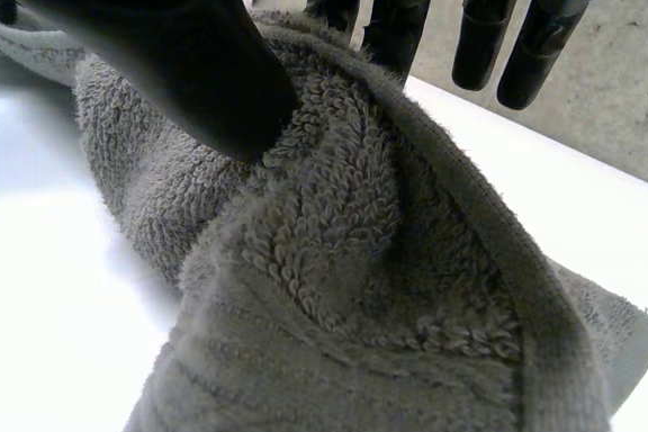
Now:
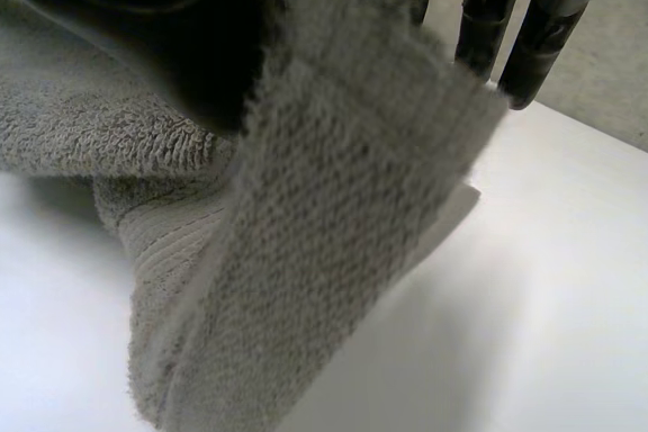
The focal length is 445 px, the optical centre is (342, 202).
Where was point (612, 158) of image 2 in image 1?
out of view
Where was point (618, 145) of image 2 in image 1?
out of view
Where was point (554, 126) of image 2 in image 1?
out of view
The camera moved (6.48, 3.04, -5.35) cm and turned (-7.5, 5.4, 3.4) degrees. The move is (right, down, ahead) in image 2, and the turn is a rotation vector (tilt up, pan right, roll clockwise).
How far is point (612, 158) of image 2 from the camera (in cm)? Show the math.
Same point in image 1: out of view, so can't triangulate
Estimated depth ≈ 52.6 cm
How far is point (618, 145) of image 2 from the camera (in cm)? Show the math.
Same point in image 1: out of view, so can't triangulate
Estimated depth ≈ 56.9 cm
